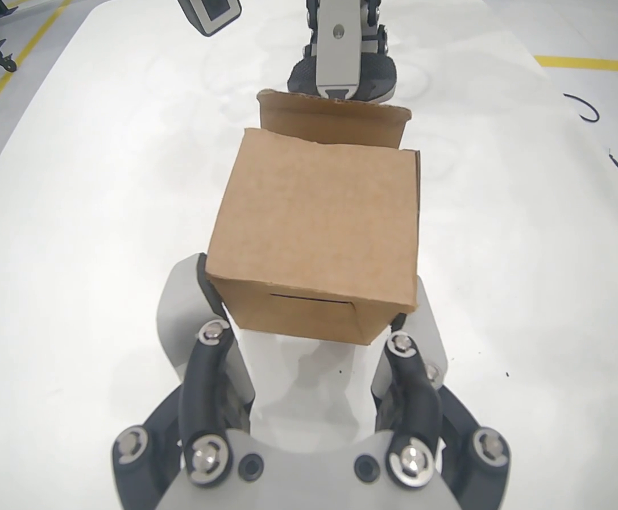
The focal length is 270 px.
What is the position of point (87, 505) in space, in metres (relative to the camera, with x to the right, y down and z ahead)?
(-0.119, 0.133, 0.123)

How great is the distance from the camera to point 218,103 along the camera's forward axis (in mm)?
276

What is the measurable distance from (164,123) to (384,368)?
0.293 metres

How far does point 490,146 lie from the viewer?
24.3cm

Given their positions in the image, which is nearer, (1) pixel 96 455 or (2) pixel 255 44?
(1) pixel 96 455

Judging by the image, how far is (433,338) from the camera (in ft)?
0.290

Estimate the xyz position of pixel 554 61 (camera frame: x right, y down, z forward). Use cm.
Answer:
(124.5, -98.8, 131.6)

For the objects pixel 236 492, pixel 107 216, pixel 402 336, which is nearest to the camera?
pixel 236 492

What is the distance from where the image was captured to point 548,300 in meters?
0.172

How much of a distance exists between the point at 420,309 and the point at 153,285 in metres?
0.172

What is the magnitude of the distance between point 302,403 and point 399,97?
0.288 m

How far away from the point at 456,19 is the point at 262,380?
1.608 ft

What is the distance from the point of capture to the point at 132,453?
6.3 cm

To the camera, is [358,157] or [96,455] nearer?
[358,157]

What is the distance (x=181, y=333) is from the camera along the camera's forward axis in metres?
0.085

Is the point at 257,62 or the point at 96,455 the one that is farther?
the point at 257,62

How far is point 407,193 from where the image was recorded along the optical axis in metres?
0.108

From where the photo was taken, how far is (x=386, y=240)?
0.095 m

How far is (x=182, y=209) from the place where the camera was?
0.216 metres

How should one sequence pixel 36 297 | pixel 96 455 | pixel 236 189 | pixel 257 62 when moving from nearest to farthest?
1. pixel 236 189
2. pixel 96 455
3. pixel 36 297
4. pixel 257 62

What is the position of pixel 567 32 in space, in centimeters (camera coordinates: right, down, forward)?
(146.4, -127.3, 144.0)

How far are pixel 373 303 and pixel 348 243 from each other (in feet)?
0.072

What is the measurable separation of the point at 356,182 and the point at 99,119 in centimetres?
30.2
